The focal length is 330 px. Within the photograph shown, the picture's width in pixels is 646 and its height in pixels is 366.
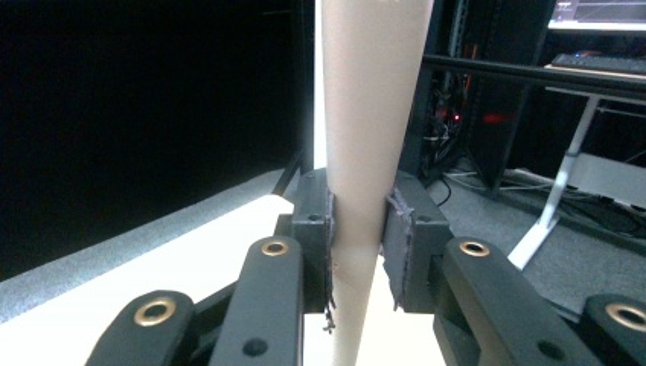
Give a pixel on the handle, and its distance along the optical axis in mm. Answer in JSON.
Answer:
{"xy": [358, 153], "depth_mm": 79}

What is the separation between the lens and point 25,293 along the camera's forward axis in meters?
1.151

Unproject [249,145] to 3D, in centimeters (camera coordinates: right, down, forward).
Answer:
(-35.6, -18.7, 162.6)

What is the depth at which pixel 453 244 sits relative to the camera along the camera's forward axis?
0.237 feet

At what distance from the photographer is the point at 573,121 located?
1650mm

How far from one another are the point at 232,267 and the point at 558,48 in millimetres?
1434

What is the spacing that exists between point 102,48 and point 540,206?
1974mm

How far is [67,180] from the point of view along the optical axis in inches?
45.09

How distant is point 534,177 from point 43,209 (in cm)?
227.1

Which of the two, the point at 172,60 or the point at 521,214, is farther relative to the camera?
the point at 521,214

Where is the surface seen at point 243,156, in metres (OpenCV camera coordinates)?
(-0.386, -0.135, 1.626)

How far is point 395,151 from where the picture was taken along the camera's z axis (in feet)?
0.268

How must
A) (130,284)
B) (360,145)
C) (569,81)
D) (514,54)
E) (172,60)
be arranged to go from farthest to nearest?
(514,54) → (172,60) → (569,81) → (130,284) → (360,145)

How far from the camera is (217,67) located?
1359 millimetres

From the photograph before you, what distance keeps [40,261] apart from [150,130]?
613 millimetres

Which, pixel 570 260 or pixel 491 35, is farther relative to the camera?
pixel 491 35

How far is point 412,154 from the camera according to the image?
166.6 cm

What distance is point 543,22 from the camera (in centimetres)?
116.4
